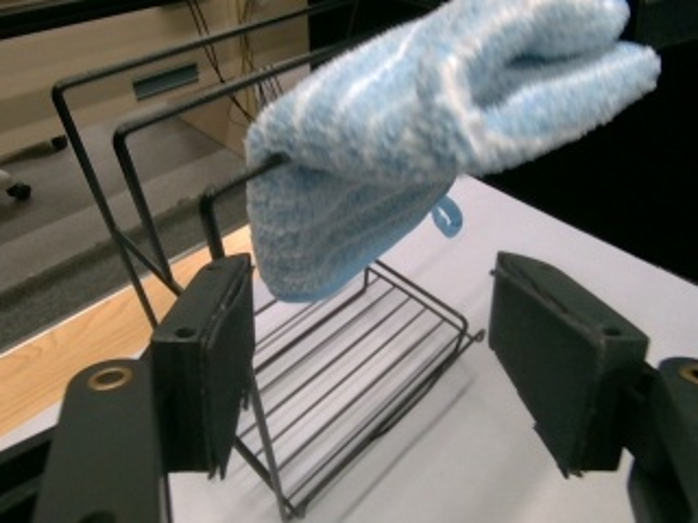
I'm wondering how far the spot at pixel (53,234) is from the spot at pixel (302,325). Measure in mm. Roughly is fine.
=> 1330
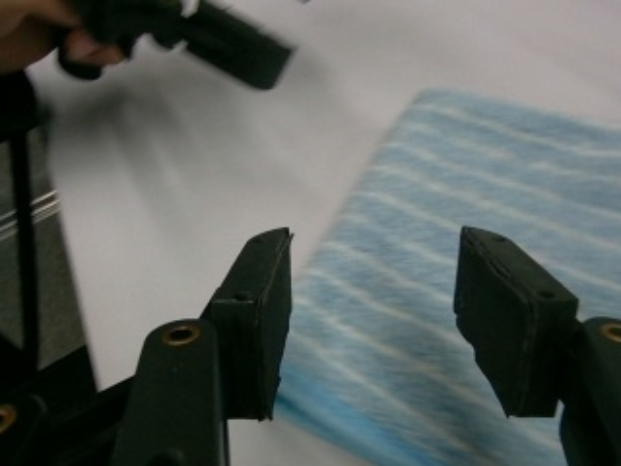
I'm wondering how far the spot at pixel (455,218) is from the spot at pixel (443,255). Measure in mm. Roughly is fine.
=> 20
